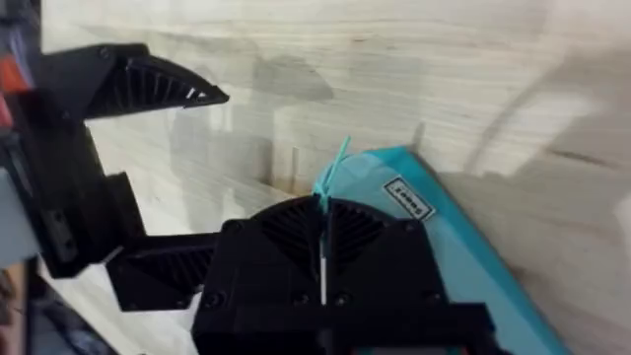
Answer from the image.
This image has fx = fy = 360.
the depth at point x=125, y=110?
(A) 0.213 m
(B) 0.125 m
A
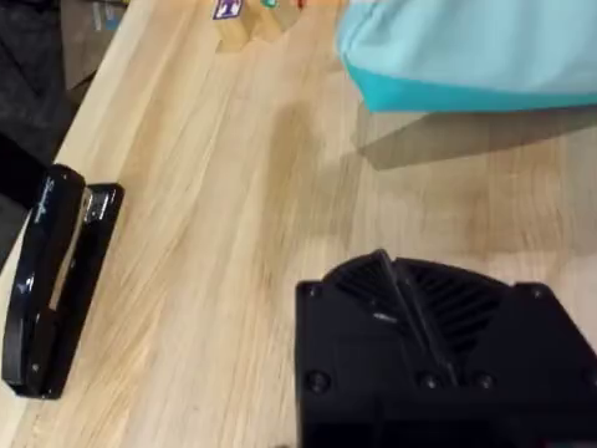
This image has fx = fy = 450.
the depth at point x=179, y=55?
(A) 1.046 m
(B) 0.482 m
B
